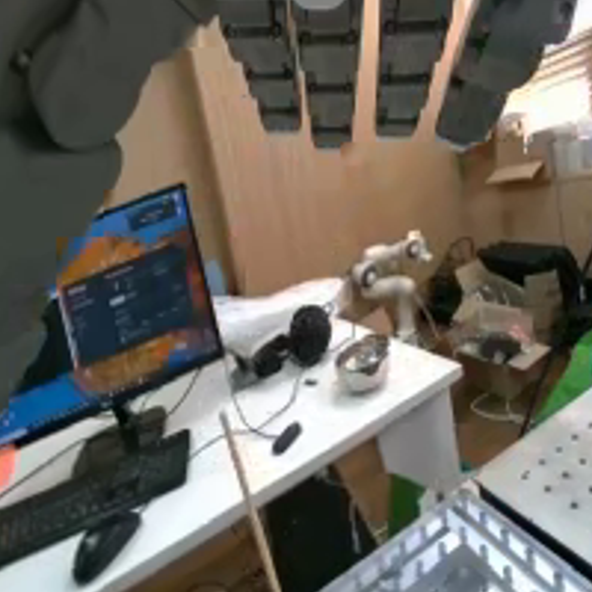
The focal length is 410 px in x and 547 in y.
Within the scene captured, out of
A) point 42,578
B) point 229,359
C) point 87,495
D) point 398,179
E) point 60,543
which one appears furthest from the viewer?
point 398,179

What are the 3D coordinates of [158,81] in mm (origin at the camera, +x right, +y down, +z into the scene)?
(-841, -988, 2443)

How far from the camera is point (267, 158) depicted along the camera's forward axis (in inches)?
100.31

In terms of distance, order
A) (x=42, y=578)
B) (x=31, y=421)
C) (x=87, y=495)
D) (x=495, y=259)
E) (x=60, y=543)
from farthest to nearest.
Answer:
(x=495, y=259), (x=31, y=421), (x=87, y=495), (x=60, y=543), (x=42, y=578)

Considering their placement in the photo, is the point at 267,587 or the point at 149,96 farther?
the point at 149,96

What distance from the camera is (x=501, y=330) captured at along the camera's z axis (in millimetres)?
2095

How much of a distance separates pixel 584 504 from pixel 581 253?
2.589 meters

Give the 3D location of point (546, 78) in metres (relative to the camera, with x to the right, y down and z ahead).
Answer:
(1.608, -1.055, 2.554)

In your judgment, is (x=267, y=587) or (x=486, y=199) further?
(x=486, y=199)

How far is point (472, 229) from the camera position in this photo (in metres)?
3.217

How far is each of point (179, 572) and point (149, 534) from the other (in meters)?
1.275

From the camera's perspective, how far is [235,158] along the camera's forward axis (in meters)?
2.469

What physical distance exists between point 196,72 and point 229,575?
6.556 ft

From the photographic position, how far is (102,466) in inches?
33.07

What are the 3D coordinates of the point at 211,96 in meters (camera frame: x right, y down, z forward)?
(-0.504, -0.900, 2.394)

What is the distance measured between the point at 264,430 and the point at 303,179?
79.68 inches

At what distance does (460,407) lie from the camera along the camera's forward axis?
2.051 meters

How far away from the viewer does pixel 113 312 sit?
902 millimetres

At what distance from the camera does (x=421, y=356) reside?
836mm

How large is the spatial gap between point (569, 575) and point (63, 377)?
3.016 feet

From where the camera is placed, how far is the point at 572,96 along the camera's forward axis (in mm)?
2440

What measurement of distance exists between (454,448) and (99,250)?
80.4 centimetres

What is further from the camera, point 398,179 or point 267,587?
point 398,179
